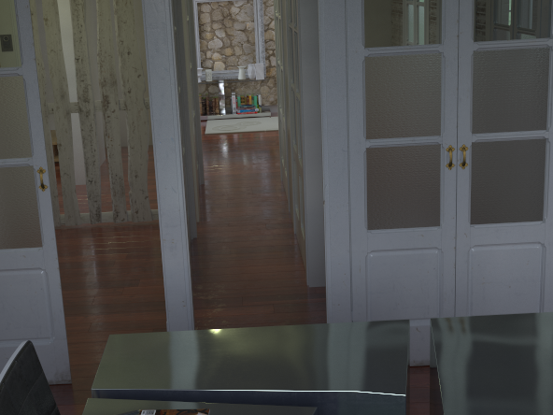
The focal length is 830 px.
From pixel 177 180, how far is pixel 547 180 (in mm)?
1783

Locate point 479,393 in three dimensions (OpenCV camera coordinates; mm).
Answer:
(634, 582, 2638)

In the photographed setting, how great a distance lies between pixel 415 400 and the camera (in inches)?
155

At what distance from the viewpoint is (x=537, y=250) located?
415 cm

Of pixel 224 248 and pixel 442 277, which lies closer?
pixel 442 277

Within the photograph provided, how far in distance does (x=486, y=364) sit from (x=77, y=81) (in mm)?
4689

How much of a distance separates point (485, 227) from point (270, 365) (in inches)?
65.8

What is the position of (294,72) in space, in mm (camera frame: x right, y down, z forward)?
(123, -925, 5662)

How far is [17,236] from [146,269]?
190cm

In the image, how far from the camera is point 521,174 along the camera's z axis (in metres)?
4.04

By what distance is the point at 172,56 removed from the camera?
3.79 metres

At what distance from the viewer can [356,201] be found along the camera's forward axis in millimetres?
4021

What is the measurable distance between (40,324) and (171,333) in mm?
1243

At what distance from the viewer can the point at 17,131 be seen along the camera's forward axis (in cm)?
386

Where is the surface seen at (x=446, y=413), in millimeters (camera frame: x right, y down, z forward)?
(511, 618, 2530)

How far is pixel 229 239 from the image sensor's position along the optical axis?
6.44m

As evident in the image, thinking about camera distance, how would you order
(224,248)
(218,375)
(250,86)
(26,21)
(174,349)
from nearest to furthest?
(218,375) < (174,349) < (26,21) < (224,248) < (250,86)

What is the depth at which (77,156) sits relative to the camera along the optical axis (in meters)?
8.34

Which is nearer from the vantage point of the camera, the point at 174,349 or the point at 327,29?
the point at 174,349

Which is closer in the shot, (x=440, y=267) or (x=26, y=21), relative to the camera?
(x=26, y=21)

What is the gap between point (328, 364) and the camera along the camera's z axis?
113 inches

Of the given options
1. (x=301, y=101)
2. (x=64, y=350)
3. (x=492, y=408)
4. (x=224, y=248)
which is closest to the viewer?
(x=492, y=408)

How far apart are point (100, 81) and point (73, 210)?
112 cm
